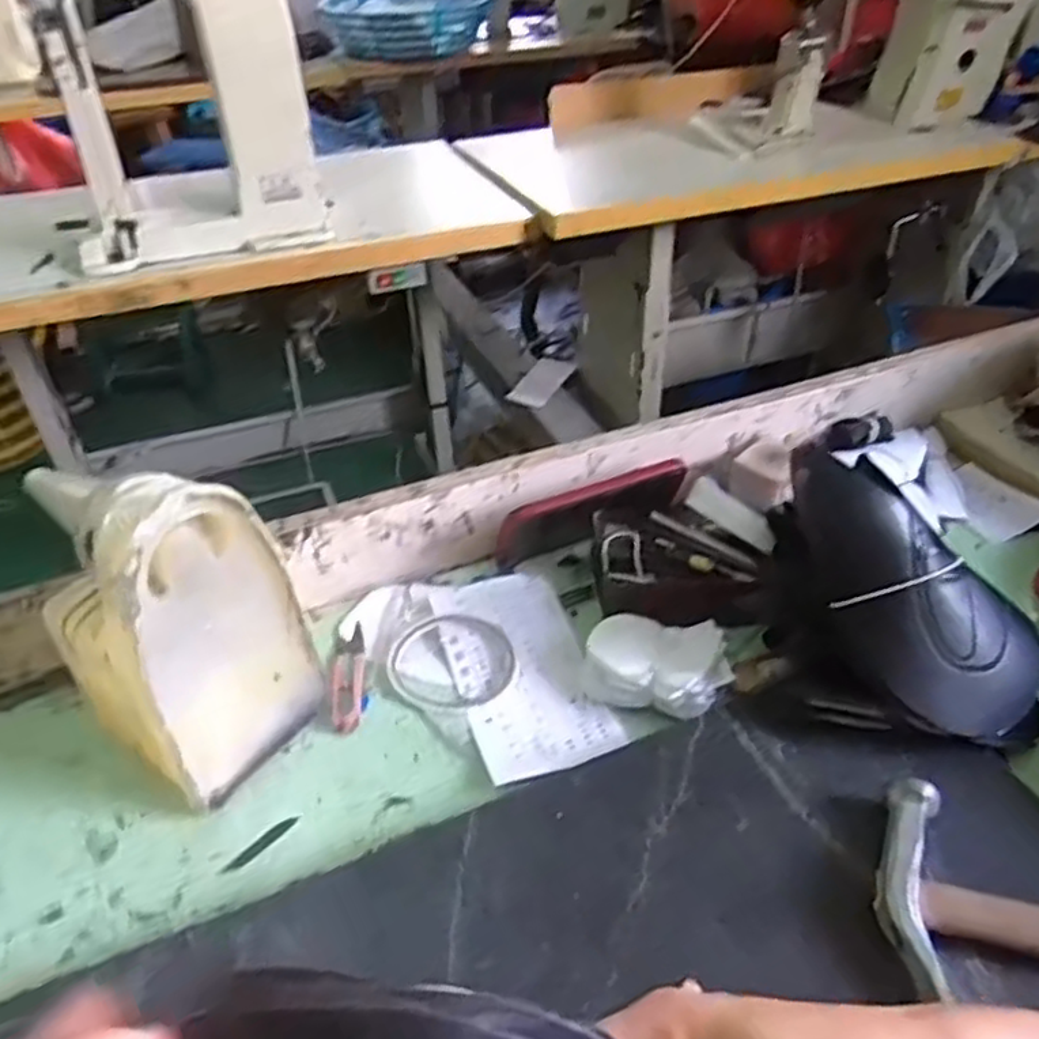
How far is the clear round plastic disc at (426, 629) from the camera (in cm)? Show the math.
Endpoints: (387, 661), (516, 662)
Actual size ≈ 9.4 cm
Size in the image = sqrt((516 - 387)^2 + (662 - 661)^2) = 129 px
Focal length ≈ 840 px
Depth = focal length * actual size / size in the image = 840 * 9.4 / 129 = 61.2 cm
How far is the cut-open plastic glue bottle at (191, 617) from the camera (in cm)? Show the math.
Endpoints: (38, 467), (210, 808)
Actual size ≈ 22.9 cm
Size in the image = sqrt((210 - 38)^2 + (808 - 467)^2) = 382 px
Depth = focal length * actual size / size in the image = 840 * 22.9 / 382 = 50.4 cm
